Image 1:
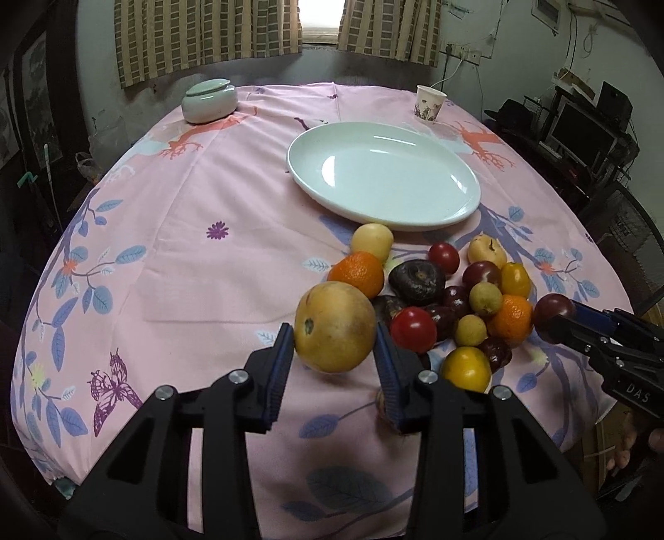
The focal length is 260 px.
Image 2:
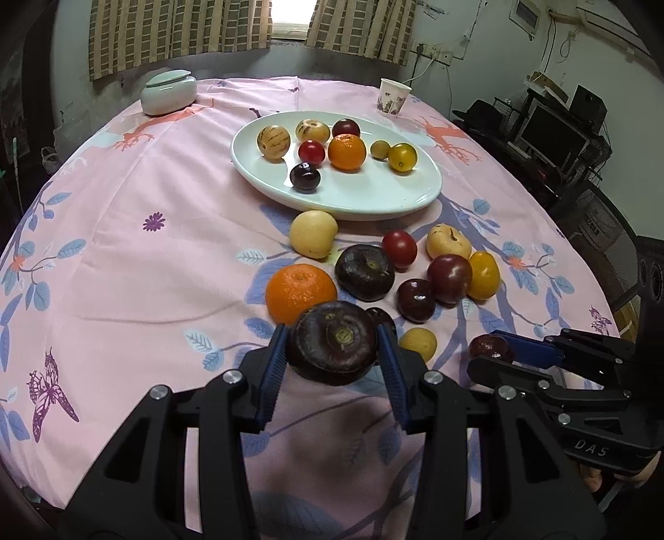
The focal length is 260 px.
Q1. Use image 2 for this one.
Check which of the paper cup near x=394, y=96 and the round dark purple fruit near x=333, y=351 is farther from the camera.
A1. The paper cup

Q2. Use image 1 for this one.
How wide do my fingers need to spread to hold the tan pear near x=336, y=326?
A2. 0.037 metres

